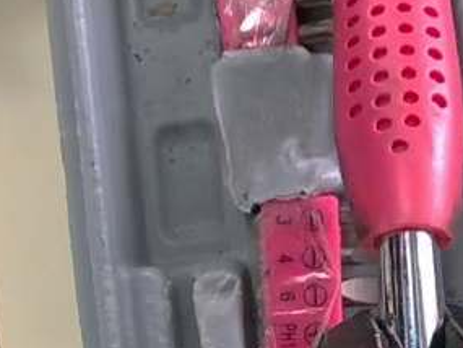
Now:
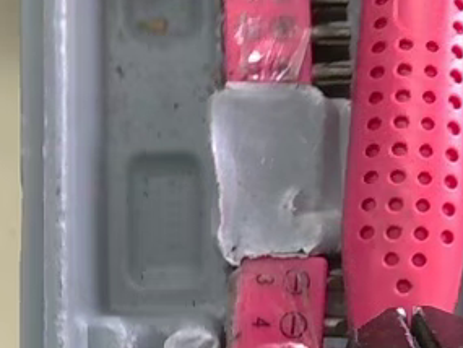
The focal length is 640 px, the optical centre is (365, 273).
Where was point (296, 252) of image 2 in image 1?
[298, 194]
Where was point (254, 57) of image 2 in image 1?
[245, 27]
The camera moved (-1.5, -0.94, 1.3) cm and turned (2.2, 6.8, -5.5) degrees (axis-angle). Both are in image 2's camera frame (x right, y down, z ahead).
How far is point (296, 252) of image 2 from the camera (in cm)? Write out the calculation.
In image 1: (298, 194)
Lens distortion: small
Corrected for the turn = (298, 194) rotated by (-2.2, -6.8, 5.5) degrees = (227, 208)
Shift in x = 227 - 296 = -69 px
Pixels from centre = 227 - 365 = -138 px
Depth = (focal length * move right - pixels from centre * move ahead) / shift = (640 * (-1.5) - (-138) * 1.3) / (-69) = (-960 - (-179.4)) / (-69) = -780.6 / (-69) = 11.3 cm
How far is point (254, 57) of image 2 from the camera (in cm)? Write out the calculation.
In image 1: (245, 27)
Lens distortion: small
Corrected for the turn = (245, 27) rotated by (-2.2, -6.8, 5.5) degrees = (190, 34)
Shift in x = 190 - 254 = -64 px
Pixels from centre = 190 - 365 = -175 px
Depth = (focal length * move right - pixels from centre * move ahead) / shift = (640 * (-1.5) - (-175) * 1.3) / (-64) = (-960 - (-227.5)) / (-64) = -732.5 / (-64) = 11.4 cm
